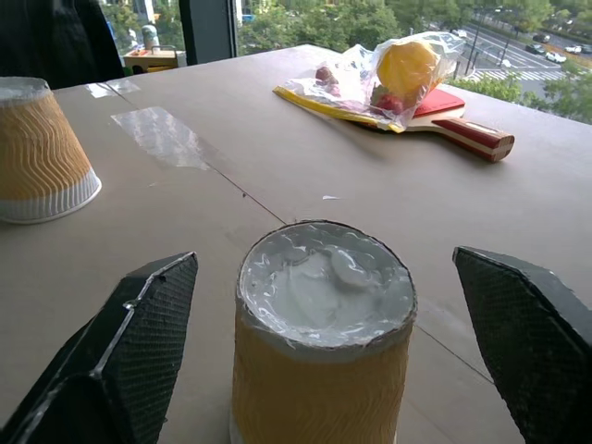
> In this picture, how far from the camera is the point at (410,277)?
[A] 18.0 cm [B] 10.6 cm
B
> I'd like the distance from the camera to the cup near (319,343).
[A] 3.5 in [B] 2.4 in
A
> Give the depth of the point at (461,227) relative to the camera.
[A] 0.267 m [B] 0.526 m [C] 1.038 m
A
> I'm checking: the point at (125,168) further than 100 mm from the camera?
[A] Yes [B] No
A
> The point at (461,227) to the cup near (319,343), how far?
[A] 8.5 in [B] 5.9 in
A
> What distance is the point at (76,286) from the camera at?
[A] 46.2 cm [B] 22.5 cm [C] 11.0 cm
B
